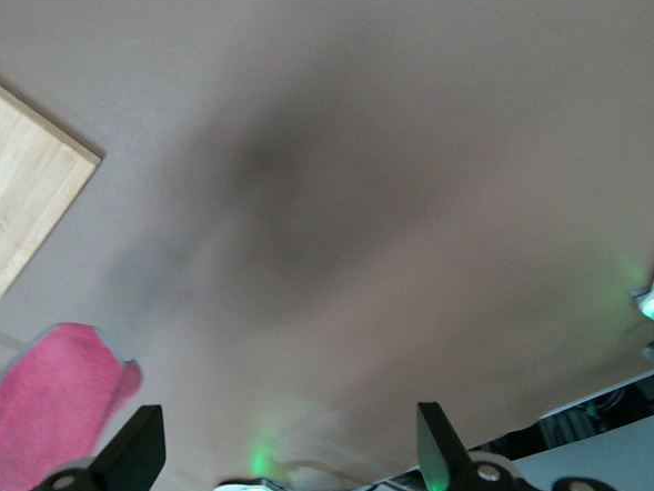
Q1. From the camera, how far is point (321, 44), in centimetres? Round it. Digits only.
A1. 41

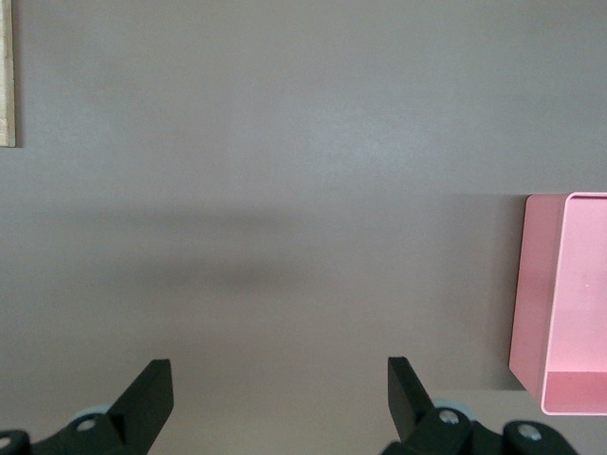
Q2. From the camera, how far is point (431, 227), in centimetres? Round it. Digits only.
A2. 59

